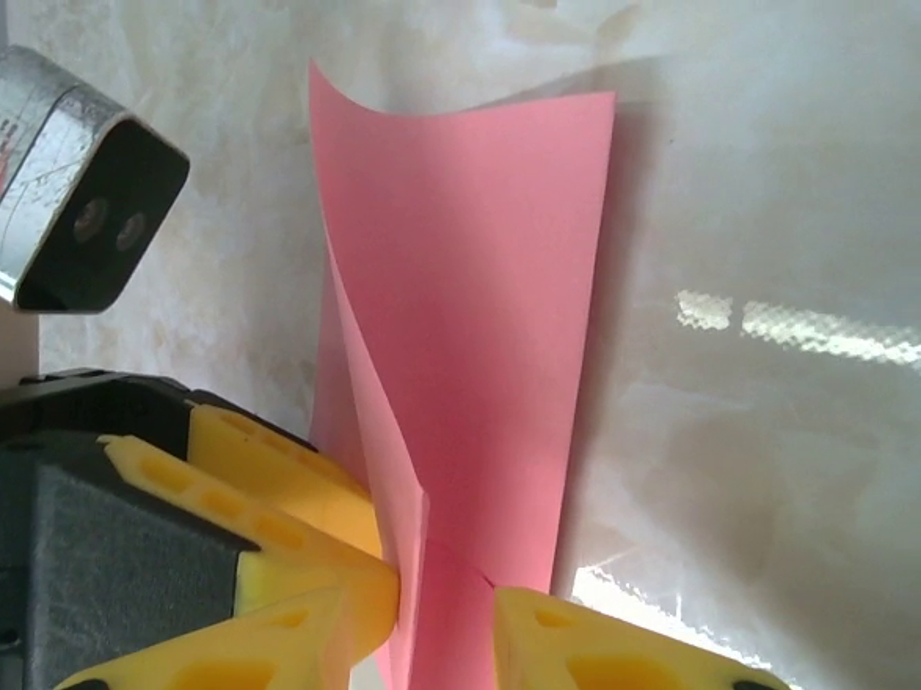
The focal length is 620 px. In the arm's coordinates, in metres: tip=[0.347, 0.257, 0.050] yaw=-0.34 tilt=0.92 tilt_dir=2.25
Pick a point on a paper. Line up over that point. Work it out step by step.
Paper: at (462, 218)
Where the gripper would land: (574, 560)
Offset right in the image ≈ -0.026 m
Offset up in the image ≈ 0.070 m
Image right, in the arm's axes = (cos(yaw), sin(yaw)) = (cos(-0.34), sin(-0.34)) = (0.943, -0.333)
Image up, in the arm's axes = (-sin(yaw), cos(yaw)) = (0.333, 0.943)
Move = offset right × image right + offset up × image up = -0.026 × (0.943, -0.333) + 0.070 × (0.333, 0.943) = (-0.001, 0.075) m
Target = tip + move = (0.347, 0.257) + (-0.001, 0.075) = (0.346, 0.332) m
Distance to move = √((-0.001)² + 0.075²) = 0.075 m
Lined up already (within 0.02 m)? 0.075 ≥ 0.02, so no
